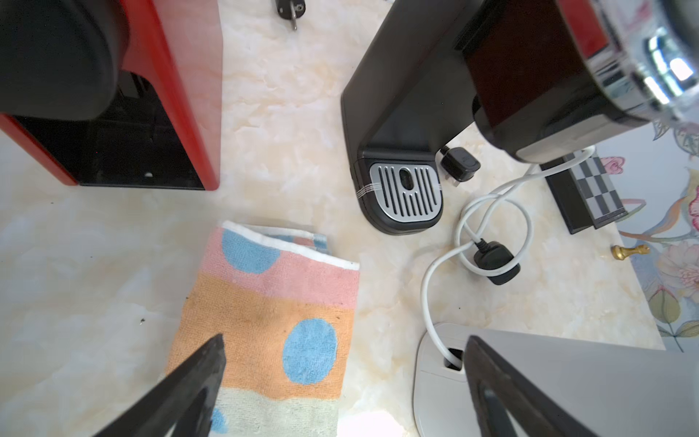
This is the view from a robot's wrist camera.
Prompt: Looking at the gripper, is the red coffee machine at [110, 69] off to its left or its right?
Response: left

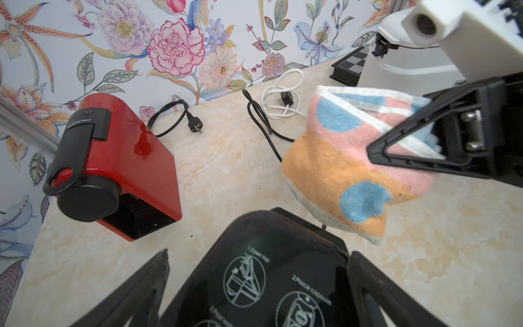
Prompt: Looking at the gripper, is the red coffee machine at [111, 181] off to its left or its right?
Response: left

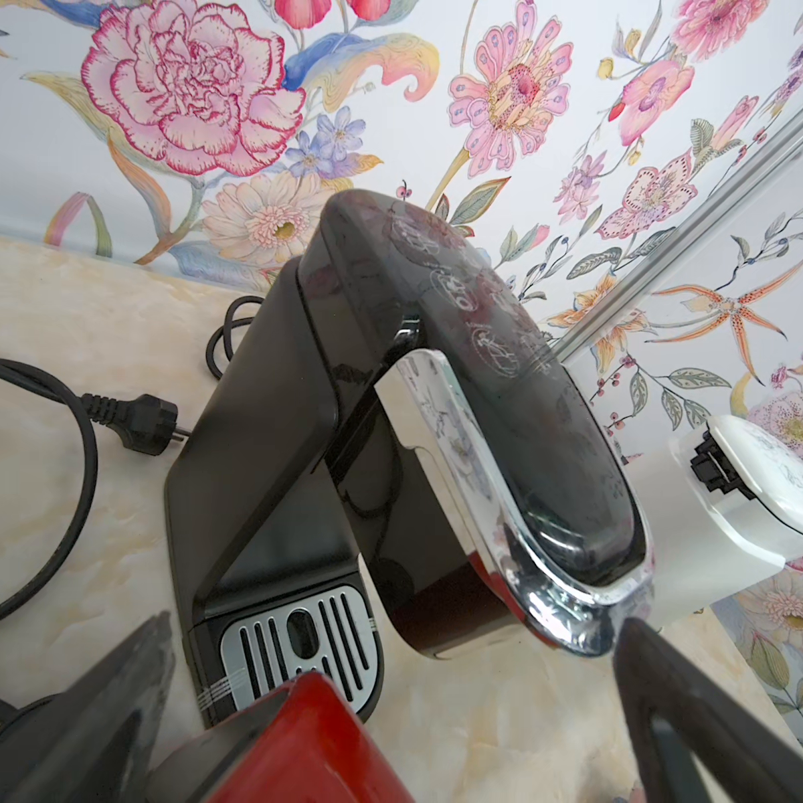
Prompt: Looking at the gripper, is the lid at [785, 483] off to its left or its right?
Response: right

